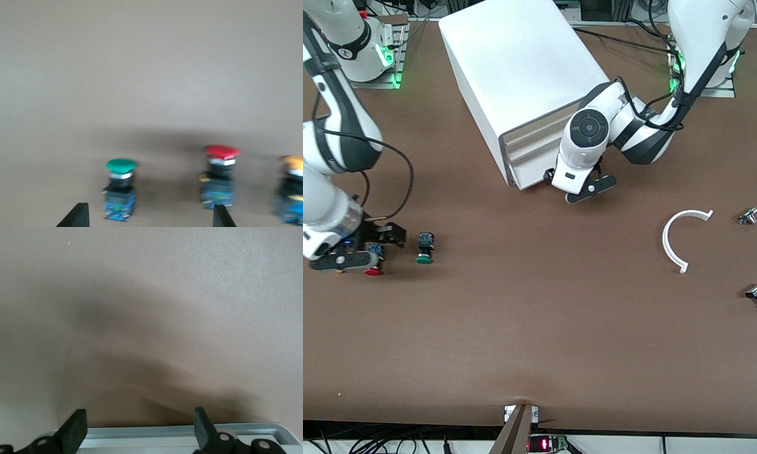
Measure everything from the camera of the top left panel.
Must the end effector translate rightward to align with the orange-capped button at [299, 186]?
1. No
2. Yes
2

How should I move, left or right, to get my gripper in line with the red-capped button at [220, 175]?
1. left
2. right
2

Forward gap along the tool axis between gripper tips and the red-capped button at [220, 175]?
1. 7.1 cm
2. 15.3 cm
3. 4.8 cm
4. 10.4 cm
4

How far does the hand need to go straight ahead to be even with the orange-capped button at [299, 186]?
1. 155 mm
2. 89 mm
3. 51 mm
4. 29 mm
2

